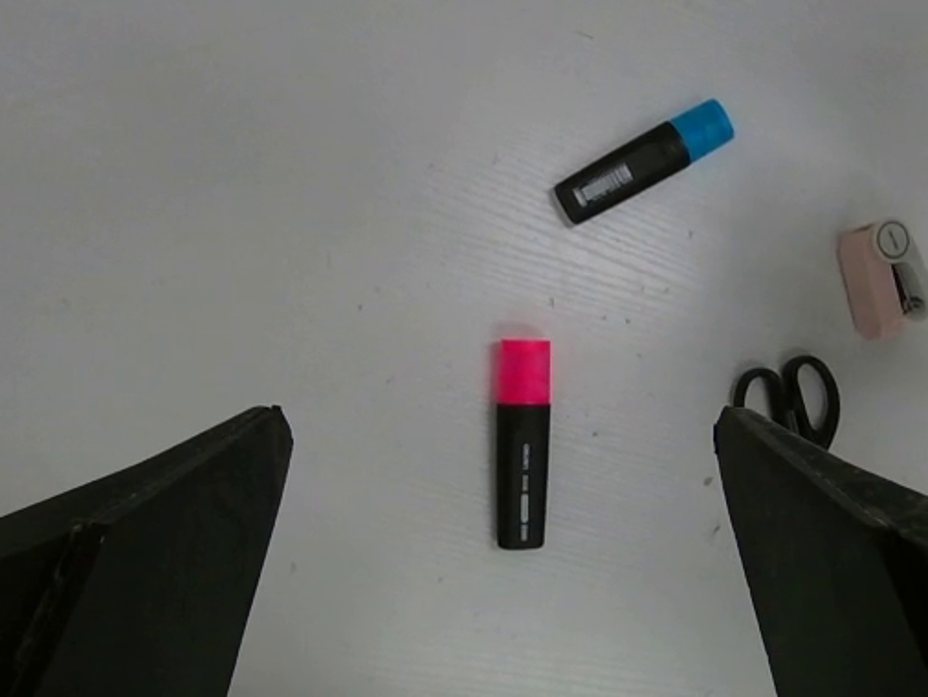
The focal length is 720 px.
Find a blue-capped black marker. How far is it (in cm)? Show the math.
Pixel: (684, 140)
Endpoints: (632, 140), (656, 181)
Span in the image = √((656 - 632)² + (181 - 140)²) = 48 px
True span ≈ 2.5 cm
Distance from the camera = focal length · true span / span in the image = 720 · 2.5 / 48 = 37.5 cm
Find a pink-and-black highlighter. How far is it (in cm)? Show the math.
Pixel: (521, 362)
Endpoints: (522, 340), (522, 549)
Span in the image = 549 - 340 = 209 px
True span ≈ 10.3 cm
Distance from the camera = focal length · true span / span in the image = 720 · 10.3 / 209 = 35.5 cm
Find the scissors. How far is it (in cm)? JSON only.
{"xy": [787, 406], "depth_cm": 40.0}
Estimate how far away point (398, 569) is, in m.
0.349
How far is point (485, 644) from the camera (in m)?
0.357
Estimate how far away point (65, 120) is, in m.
0.322
